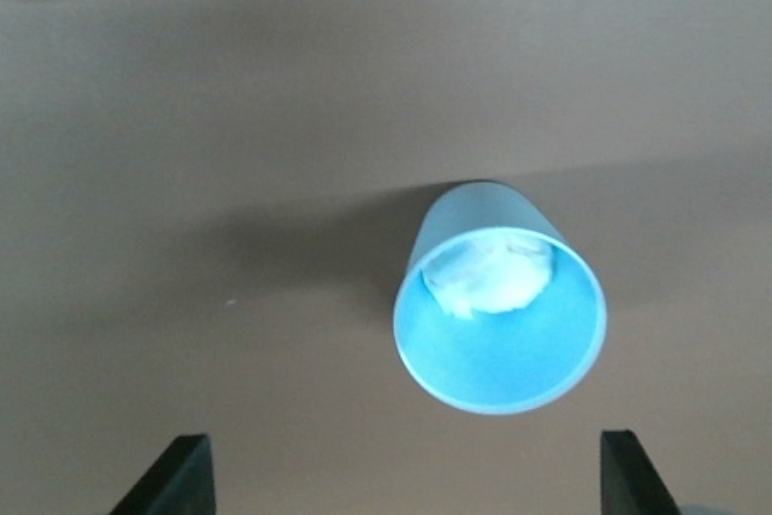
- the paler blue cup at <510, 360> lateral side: right
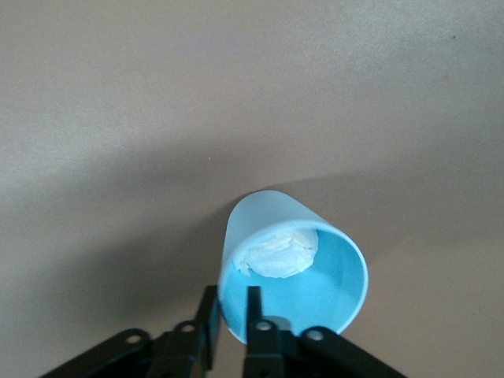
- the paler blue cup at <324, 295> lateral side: right
